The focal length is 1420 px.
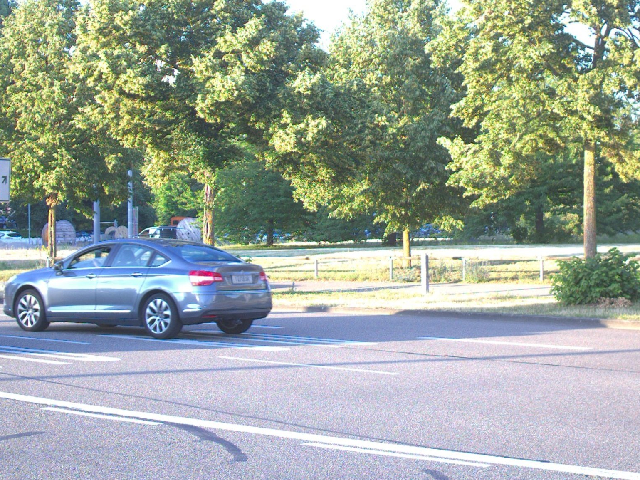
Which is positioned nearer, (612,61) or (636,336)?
(636,336)

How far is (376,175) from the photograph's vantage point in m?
34.4

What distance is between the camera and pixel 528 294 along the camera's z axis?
103ft

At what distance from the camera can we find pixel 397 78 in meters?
38.7

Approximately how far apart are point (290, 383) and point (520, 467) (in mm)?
5314

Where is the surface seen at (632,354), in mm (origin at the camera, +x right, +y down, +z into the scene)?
(4056, 1471, 18517)

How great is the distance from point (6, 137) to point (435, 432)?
35827 millimetres

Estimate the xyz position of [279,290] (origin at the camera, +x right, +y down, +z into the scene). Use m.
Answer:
(-0.59, 0.73, 20.56)

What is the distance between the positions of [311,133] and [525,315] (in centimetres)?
859

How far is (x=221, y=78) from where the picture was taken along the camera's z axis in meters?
32.0

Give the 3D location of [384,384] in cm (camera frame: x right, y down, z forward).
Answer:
(65, 146, 1439)

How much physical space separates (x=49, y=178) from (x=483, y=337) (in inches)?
1100

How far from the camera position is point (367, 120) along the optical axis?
3316cm

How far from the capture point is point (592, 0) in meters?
24.8

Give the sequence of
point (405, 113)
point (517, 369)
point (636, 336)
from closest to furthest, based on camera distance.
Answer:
point (517, 369) → point (636, 336) → point (405, 113)

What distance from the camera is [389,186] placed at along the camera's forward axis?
37994 mm

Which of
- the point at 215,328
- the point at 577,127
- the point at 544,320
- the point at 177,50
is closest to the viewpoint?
the point at 215,328

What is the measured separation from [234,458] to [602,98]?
55.2ft

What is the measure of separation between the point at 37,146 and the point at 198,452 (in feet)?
118

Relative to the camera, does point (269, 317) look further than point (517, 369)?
Yes

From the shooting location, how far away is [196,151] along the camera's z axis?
35540 mm

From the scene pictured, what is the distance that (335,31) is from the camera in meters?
33.7

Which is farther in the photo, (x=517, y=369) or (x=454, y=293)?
(x=454, y=293)
